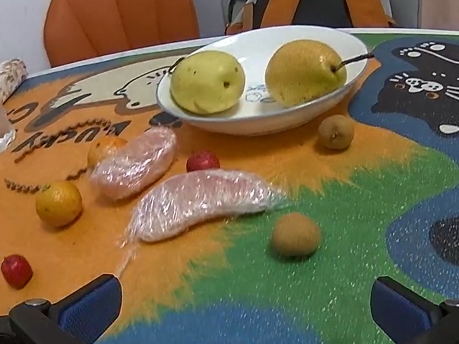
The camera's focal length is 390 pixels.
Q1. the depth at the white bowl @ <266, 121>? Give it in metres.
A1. ~0.292 metres

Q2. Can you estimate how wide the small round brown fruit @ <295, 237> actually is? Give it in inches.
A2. ~1.1 inches

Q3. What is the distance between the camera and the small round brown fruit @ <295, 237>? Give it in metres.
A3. ~0.220 metres

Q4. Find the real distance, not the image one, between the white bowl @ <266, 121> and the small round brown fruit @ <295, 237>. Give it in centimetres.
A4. ~10.7 centimetres

